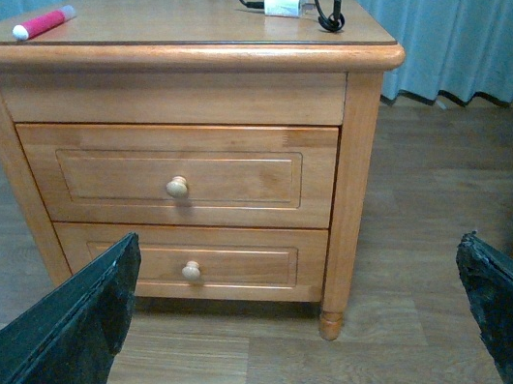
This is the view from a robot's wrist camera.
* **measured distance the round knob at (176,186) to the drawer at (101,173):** 9.9 centimetres
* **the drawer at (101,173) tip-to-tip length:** 36.6 centimetres
